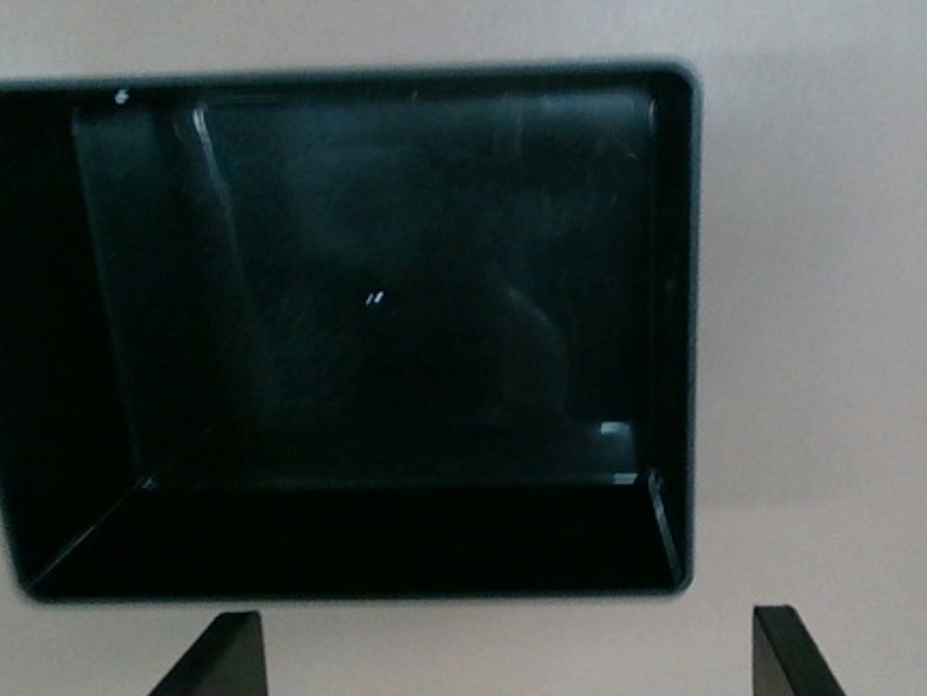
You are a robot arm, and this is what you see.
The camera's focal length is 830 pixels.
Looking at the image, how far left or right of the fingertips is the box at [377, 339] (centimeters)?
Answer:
left 8.8
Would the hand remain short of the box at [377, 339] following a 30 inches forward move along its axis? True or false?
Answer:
False.
